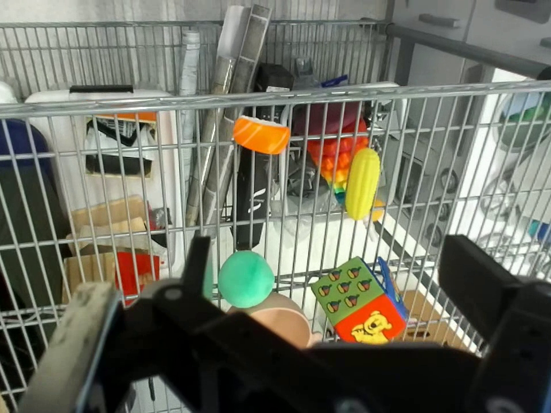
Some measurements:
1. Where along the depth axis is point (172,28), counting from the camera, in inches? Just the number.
36.7
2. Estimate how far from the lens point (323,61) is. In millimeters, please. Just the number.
1060
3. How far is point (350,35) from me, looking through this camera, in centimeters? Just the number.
104.8
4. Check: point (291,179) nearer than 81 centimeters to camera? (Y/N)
N
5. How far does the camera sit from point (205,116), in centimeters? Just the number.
99.7
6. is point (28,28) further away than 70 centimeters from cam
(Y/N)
Y
